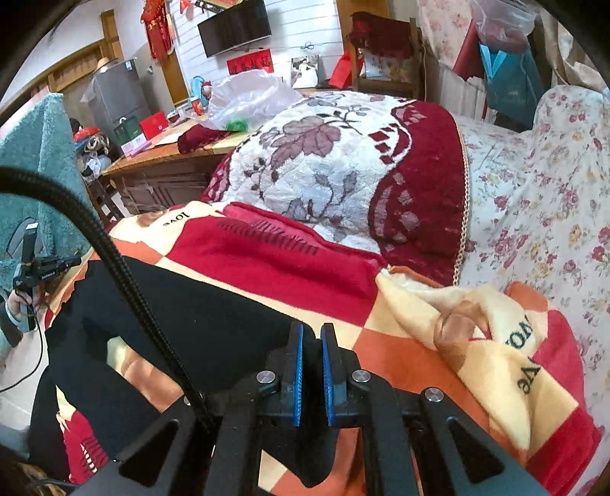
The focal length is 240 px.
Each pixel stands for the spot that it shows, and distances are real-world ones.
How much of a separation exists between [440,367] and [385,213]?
0.707 ft

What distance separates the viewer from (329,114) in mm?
398

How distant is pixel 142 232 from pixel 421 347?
0.521 meters

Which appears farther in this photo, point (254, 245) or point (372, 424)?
point (254, 245)

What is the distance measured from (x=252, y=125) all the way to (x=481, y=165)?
2.137 ft

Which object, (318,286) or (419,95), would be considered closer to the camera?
(318,286)

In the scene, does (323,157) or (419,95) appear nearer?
(323,157)

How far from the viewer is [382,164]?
0.305m

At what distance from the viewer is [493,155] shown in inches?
11.55

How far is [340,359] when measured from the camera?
8.6 centimetres

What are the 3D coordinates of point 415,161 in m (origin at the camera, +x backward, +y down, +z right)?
(-0.292, -0.159, 0.159)

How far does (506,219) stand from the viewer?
24.6 centimetres

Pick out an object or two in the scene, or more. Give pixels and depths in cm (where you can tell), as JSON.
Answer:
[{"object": "pants", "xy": [214, 317]}, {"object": "black cable", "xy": [126, 282]}, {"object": "plastic bag", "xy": [248, 95], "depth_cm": 59.1}, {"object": "flowered sheet", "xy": [541, 214]}]

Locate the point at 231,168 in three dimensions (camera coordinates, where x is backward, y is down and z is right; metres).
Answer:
(-0.430, -0.208, -0.153)

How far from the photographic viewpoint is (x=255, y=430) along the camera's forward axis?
53 millimetres

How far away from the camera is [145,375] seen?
218 millimetres

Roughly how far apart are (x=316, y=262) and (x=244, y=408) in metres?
0.227

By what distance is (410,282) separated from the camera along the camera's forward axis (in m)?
0.277
